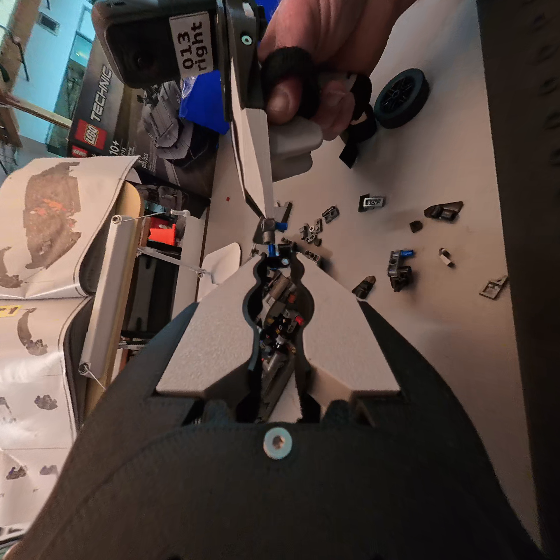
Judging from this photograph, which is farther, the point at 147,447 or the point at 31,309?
the point at 31,309

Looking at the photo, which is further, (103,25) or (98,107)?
(98,107)

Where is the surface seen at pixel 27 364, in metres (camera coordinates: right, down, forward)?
(-0.291, 0.097, 0.271)

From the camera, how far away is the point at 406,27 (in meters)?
0.226

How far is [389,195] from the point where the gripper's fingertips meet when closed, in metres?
0.128

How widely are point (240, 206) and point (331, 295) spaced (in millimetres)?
379

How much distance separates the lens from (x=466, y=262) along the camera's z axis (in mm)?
158

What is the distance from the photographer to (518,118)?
0.442 feet

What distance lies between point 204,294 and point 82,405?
0.811 feet

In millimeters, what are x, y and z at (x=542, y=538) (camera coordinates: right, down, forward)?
(126, 124, 113)

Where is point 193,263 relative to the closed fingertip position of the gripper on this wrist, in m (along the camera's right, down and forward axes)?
(-0.214, -0.026, 0.432)

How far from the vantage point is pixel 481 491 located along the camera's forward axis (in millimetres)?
46

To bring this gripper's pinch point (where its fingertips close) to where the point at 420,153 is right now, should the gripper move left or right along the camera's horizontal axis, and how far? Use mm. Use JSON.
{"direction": "right", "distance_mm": 116}

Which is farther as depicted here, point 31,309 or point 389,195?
point 31,309

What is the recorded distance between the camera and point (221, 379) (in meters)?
0.065

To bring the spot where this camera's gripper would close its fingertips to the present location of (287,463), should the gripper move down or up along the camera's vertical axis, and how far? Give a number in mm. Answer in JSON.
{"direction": "down", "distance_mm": 52}

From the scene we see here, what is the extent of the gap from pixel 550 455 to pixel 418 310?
91mm

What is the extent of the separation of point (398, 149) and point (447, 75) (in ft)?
0.193

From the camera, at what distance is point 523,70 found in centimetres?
13.6

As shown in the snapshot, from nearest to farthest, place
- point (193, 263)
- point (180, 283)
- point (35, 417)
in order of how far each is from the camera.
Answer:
point (35, 417), point (193, 263), point (180, 283)

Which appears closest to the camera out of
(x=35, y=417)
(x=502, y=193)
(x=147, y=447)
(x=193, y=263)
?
(x=147, y=447)

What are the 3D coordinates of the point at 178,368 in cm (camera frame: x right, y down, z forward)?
(-3.0, 2.6, 6.9)

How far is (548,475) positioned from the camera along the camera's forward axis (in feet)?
0.360

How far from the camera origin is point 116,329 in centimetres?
30.6

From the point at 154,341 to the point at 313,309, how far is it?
57mm

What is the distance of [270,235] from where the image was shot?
14.7cm

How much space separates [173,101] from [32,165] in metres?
0.307
